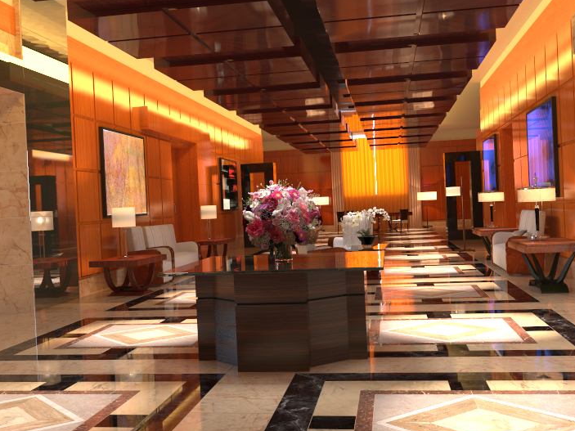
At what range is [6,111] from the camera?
355 inches

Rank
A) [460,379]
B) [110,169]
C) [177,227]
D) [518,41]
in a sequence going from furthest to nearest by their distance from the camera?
[177,227]
[518,41]
[110,169]
[460,379]

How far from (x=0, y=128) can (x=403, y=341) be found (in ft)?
19.2

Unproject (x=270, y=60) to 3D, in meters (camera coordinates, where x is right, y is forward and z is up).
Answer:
(-0.25, 10.36, 2.22)

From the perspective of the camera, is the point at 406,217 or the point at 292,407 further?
the point at 406,217

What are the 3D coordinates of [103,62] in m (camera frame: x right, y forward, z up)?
(-3.02, 11.79, 2.51)

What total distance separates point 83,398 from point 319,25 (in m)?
8.84

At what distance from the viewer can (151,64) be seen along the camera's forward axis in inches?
565

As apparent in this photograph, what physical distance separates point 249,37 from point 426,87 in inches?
225

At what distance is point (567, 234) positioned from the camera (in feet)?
33.6

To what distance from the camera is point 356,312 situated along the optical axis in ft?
18.1

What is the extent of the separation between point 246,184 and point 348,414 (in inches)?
695

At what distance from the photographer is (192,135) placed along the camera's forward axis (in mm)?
16446

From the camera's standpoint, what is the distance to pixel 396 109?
1666cm

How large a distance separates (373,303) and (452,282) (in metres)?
2.25

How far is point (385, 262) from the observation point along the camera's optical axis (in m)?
14.1

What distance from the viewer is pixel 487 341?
6007 mm

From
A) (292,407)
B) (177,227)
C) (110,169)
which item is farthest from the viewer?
(177,227)

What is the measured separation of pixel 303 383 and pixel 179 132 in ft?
36.8

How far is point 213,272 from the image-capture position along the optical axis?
509 centimetres

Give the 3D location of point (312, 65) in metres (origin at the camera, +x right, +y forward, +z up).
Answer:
(0.41, 11.89, 2.45)

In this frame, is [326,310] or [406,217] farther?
[406,217]

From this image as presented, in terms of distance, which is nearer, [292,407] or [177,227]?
[292,407]
